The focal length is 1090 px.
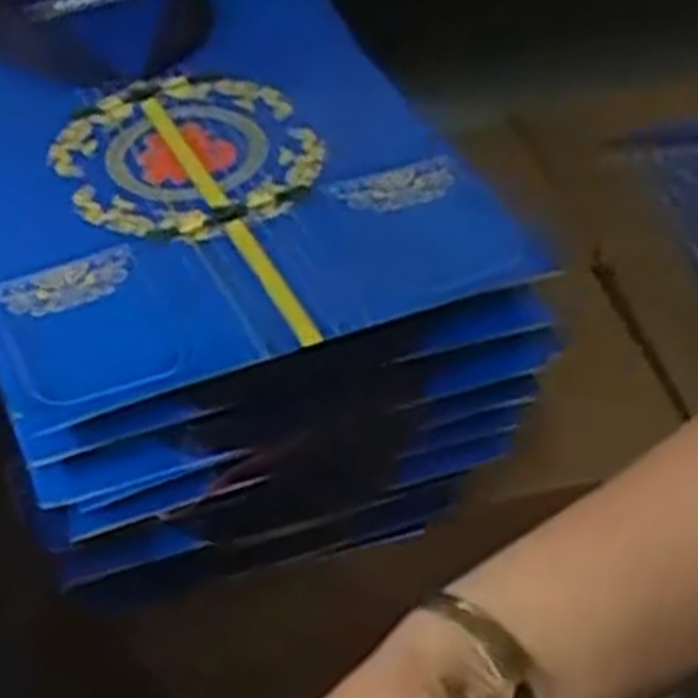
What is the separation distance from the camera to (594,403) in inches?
38.57

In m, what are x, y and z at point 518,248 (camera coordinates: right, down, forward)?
(0.088, -0.051, 0.619)

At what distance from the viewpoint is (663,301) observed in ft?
3.378

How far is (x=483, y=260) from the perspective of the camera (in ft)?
1.980

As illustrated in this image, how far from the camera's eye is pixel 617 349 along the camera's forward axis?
1000 millimetres

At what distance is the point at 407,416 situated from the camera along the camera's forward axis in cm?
60.9

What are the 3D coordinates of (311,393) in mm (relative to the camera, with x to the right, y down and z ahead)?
(-19, 23, 563)

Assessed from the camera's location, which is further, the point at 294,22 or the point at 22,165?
the point at 294,22

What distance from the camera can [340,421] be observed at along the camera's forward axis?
23.09 inches

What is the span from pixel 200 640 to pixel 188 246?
15.59 inches

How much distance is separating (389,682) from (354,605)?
0.509 m

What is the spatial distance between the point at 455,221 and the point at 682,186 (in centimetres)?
56.9

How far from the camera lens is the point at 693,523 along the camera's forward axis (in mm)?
398

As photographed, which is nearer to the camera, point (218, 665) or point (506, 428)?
point (506, 428)

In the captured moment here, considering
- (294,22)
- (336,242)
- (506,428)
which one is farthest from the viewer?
(294,22)

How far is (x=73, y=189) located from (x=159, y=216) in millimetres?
58

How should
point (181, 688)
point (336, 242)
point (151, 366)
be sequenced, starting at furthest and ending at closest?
point (181, 688)
point (336, 242)
point (151, 366)

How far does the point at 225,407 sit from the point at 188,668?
0.403 metres

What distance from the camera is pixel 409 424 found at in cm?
61.4

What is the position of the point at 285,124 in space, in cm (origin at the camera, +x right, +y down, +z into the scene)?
(-4.0, -13.0, 67.7)

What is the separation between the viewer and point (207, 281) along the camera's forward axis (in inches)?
22.41

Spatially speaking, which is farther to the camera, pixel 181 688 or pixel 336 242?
pixel 181 688

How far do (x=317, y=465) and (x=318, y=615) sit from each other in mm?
294
